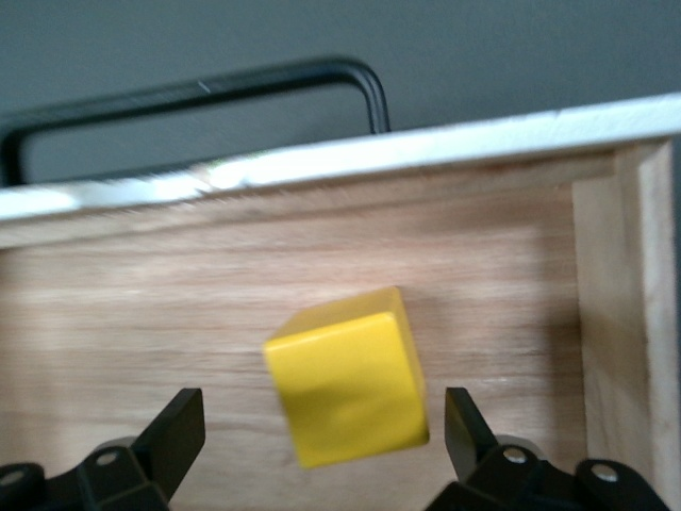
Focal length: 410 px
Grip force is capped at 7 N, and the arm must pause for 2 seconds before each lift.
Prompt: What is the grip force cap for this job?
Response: The grip force is capped at 7 N.

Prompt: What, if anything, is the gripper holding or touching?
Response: The gripper doesn't appear to be holding or touching anything.

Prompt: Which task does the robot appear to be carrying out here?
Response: Picking up or placing an object

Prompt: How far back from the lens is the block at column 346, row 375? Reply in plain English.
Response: 5.8 in.

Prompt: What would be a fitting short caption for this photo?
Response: Yellow block in a wooden drawer

